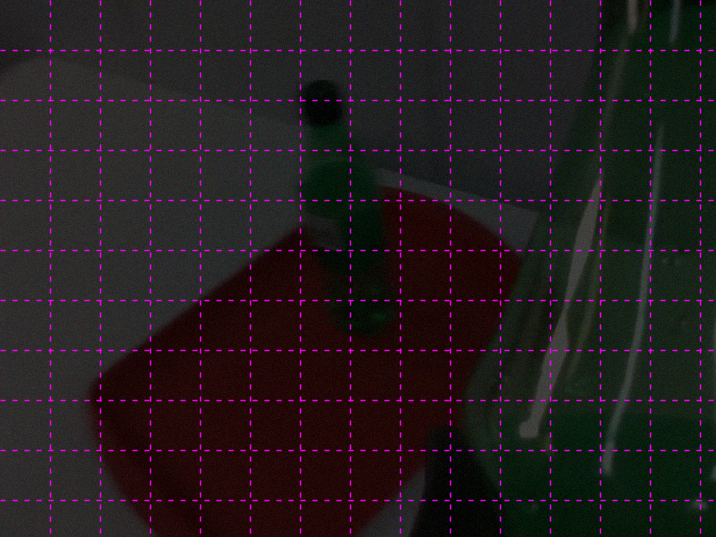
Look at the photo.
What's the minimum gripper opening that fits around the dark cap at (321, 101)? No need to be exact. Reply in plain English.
For the dark cap at (321, 101), the width is 1 inch.

